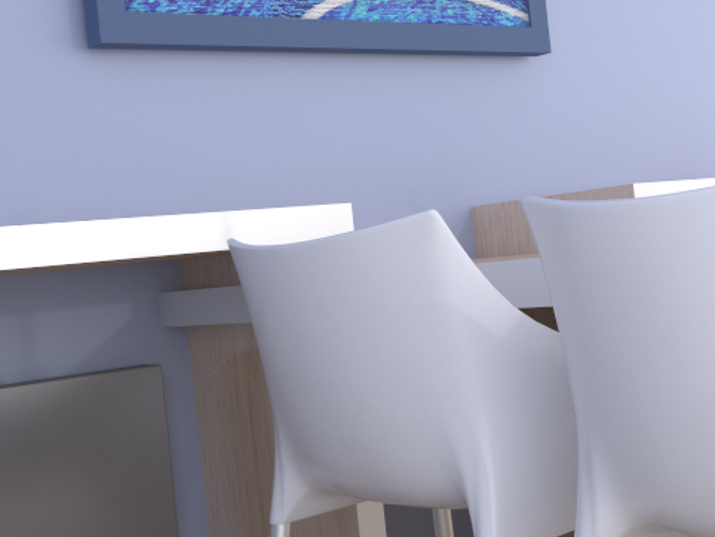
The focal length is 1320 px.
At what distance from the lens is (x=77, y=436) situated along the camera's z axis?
2.32m

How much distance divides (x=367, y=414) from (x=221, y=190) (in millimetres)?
1039

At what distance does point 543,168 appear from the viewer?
3.29m

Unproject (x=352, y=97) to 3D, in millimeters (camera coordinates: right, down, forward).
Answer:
(-12, -377, 2900)

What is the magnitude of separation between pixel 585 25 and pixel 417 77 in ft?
2.05

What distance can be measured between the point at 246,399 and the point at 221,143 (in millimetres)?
549

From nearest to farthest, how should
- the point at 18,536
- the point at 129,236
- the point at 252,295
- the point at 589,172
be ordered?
the point at 252,295
the point at 129,236
the point at 18,536
the point at 589,172

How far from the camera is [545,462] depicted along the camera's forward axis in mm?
1688

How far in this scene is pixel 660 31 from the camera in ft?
11.9

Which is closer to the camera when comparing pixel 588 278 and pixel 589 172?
pixel 588 278

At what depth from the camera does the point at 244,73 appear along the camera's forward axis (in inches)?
107

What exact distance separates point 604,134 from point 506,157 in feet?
1.23

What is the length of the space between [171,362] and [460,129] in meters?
0.97

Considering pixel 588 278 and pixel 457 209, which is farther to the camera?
pixel 457 209

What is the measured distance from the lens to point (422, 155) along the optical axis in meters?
3.02

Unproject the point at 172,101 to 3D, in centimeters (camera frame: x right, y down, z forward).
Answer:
(-37, -33, 259)

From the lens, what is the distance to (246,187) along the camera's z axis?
2.70m

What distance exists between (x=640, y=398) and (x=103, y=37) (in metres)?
1.40

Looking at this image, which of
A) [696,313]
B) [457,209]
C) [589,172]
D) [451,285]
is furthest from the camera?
[589,172]

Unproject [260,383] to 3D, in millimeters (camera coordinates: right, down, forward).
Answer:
(-179, 211, 2410)

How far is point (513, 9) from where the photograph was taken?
10.3 feet

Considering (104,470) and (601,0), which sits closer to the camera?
(104,470)

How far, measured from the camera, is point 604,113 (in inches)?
136
